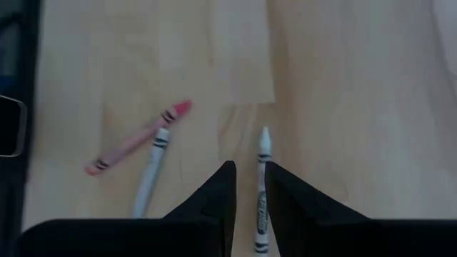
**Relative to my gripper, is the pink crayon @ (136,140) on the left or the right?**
left

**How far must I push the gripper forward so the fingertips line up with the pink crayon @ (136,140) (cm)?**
6.8 cm

